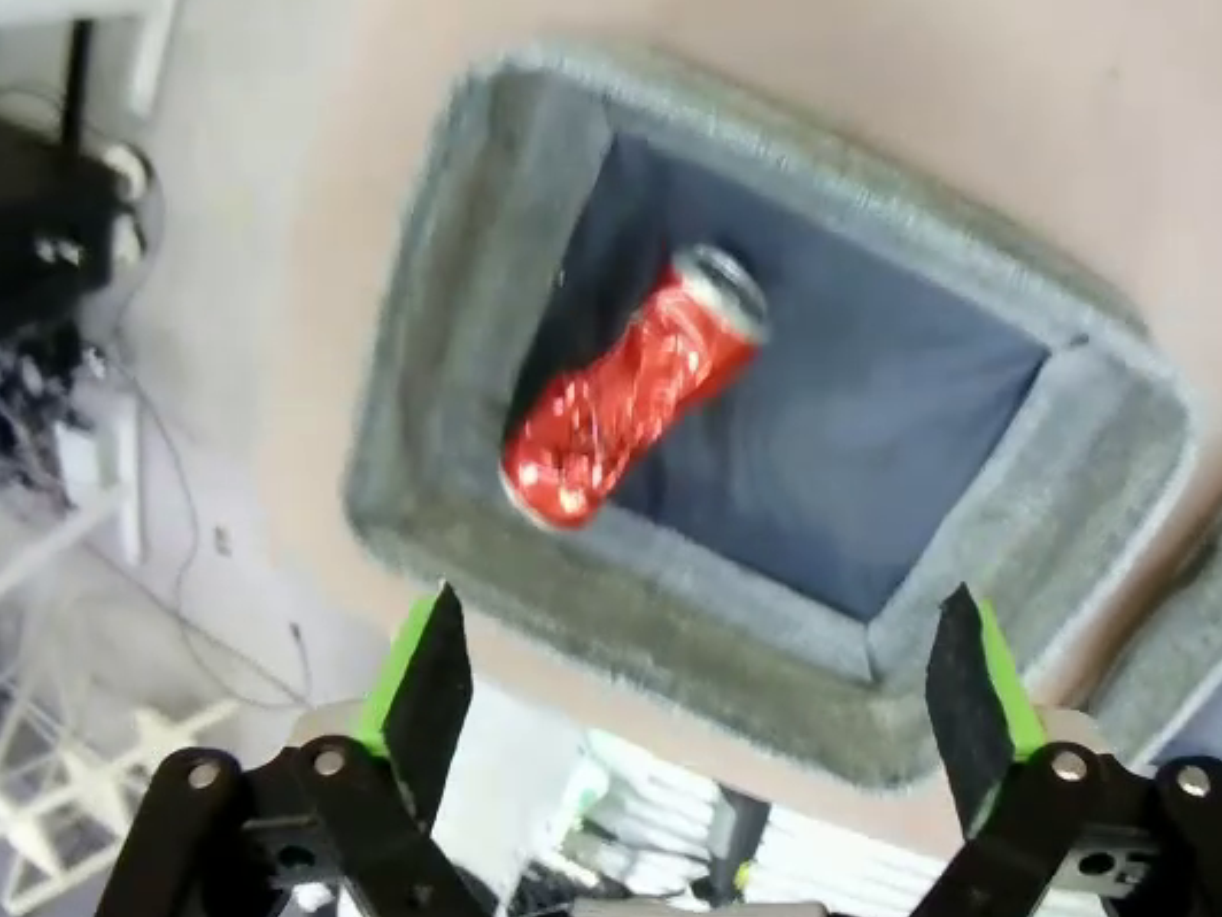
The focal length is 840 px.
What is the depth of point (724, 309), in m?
0.30
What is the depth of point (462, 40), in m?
0.33
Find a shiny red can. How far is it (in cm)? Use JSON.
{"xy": [701, 327], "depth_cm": 30.4}
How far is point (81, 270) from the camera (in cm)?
128.8
